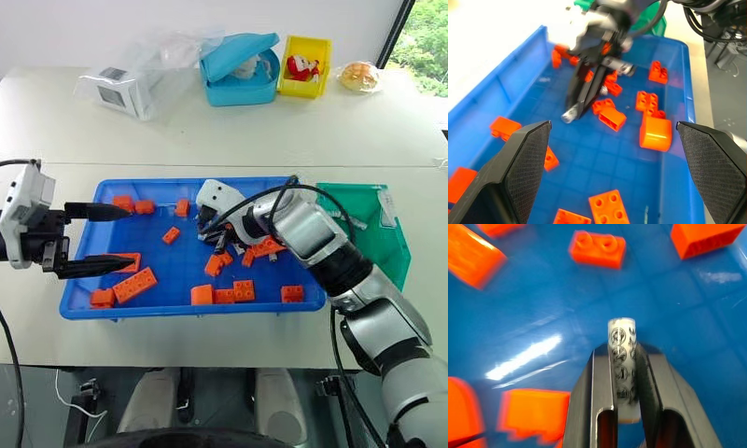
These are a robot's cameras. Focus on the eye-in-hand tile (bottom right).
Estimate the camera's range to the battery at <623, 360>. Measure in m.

0.092 m.

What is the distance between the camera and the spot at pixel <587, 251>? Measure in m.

0.126 m.

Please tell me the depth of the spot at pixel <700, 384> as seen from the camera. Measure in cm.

10.8 cm.

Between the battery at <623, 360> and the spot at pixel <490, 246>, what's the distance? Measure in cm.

12.0 cm.

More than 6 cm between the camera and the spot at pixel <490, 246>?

Yes.

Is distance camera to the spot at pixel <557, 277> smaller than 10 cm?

No.

